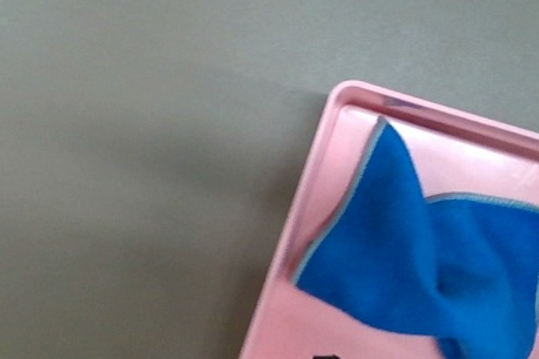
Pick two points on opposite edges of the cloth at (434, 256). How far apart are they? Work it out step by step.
Real span ~ 17.0 cm
Opposite edges: (345, 204), (537, 316)
Apparent span = sqrt((537 - 345)**2 + (316 - 204)**2) = 222 px
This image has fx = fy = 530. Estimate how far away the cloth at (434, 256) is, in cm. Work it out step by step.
Distance from the camera = focal length * real span / apparent span = 530 * 17.0 / 222 = 40.6 cm
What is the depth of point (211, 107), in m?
0.47
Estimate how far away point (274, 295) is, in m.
0.47
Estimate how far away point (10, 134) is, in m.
0.52
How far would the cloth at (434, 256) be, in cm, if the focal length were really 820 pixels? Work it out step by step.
Distance from the camera = focal length * real span / apparent span = 820 * 17.0 / 222 = 62.8 cm
